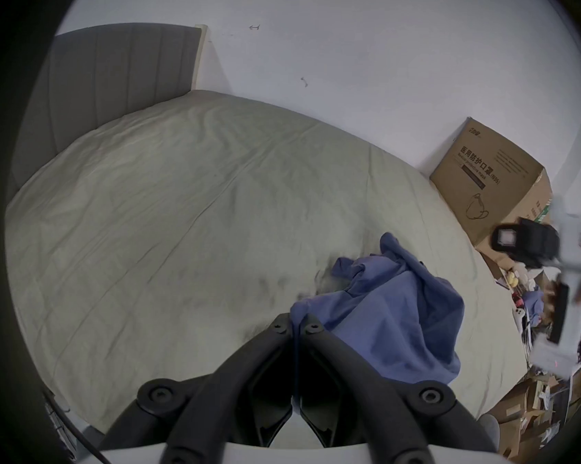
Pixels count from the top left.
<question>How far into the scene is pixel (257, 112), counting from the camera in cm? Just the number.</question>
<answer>68.8</answer>
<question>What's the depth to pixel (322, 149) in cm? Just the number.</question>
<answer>59.9</answer>
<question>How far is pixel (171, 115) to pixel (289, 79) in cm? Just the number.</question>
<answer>60.3</answer>
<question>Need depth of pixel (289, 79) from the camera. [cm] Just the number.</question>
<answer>77.0</answer>
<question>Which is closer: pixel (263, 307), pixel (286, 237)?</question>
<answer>pixel (263, 307)</answer>
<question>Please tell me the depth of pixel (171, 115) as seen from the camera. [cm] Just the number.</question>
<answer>49.0</answer>
